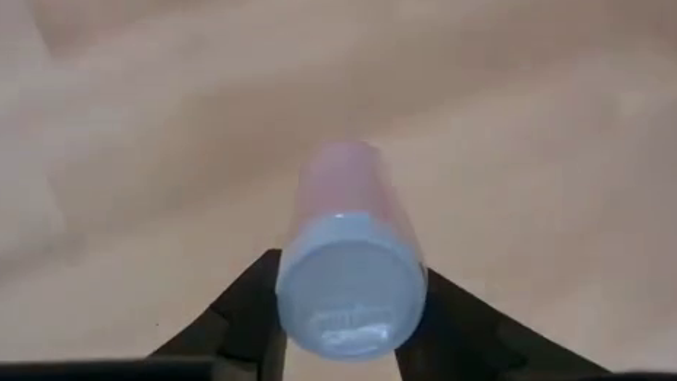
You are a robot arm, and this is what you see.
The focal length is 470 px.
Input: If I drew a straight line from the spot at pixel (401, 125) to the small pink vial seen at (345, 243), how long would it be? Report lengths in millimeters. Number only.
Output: 194
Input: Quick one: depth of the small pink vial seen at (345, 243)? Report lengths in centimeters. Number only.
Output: 8.0
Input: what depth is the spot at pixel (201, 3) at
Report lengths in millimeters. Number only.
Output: 232
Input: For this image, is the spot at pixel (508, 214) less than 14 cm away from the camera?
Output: no
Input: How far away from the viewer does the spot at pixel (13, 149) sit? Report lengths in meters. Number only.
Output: 0.218
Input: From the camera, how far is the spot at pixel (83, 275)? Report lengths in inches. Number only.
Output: 9.2
